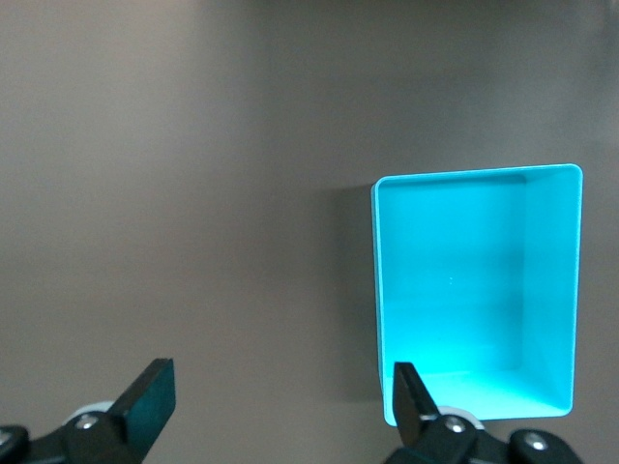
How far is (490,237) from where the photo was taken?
1.791 ft

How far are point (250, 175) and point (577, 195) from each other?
0.42 meters

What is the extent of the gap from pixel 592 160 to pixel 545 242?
0.14m

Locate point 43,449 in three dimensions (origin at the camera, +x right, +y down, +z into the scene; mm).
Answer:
(-73, 59, 101)

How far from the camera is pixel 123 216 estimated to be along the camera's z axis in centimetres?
54.5

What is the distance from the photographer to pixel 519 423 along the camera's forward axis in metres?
0.59

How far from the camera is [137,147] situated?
20.86 inches

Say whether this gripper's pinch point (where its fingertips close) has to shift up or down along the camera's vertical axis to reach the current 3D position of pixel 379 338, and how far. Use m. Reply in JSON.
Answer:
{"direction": "down", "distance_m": 0.080}

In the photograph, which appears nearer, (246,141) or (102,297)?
(246,141)

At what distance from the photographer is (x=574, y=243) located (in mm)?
454

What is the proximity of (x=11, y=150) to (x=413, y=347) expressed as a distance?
659 millimetres

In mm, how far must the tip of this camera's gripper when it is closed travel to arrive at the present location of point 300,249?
388

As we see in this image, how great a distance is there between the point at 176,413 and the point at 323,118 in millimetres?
510

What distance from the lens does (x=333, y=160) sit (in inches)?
20.86

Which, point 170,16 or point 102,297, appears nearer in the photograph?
point 170,16

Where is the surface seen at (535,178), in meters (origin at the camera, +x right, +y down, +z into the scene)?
(0.312, -0.077, 0.518)

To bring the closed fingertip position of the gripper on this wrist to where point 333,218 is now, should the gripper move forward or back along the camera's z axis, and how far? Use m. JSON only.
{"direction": "forward", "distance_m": 0.379}

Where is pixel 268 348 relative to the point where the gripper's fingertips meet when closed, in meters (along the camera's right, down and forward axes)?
(-0.056, 0.117, 0.411)

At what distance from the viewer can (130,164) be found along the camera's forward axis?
53.4 cm

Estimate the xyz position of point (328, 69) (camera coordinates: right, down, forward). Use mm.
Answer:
(23, -225, 511)

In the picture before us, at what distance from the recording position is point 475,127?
0.52 m

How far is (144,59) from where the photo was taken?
512mm

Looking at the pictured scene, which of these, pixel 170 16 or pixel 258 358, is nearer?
pixel 170 16

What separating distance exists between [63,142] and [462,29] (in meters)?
0.58

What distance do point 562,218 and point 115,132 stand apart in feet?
2.01
